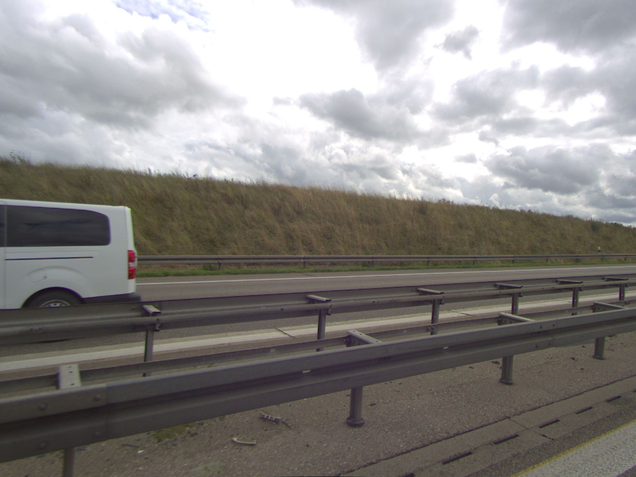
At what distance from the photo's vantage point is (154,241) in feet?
19.7

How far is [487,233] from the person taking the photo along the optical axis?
126 feet

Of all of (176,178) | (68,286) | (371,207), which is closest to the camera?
(68,286)

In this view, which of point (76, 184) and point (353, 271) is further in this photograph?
point (76, 184)

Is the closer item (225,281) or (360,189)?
(225,281)

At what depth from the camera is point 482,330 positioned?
6289mm

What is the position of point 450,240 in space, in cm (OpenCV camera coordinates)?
(1181, 16, 3460)

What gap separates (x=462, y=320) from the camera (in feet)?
22.9

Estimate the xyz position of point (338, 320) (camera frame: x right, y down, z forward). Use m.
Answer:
(0.37, 1.39, 6.94)

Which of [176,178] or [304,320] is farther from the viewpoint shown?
[176,178]

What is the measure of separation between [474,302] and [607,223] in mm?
66868

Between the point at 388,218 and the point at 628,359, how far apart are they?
28.6m

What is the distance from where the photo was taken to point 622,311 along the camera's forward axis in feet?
15.3

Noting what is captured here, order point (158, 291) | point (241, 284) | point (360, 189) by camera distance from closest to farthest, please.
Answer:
point (158, 291) < point (241, 284) < point (360, 189)

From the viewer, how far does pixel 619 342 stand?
5.88 metres

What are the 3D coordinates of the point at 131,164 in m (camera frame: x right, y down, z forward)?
(-12.56, -4.76, 26.59)

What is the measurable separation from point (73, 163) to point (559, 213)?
57.9 meters

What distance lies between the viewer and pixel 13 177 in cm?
2202

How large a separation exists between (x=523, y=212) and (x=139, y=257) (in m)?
52.8

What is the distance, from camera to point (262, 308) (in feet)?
14.5

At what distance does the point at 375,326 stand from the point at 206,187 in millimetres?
23962

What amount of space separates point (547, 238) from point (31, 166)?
4837 centimetres

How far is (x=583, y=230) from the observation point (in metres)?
50.7
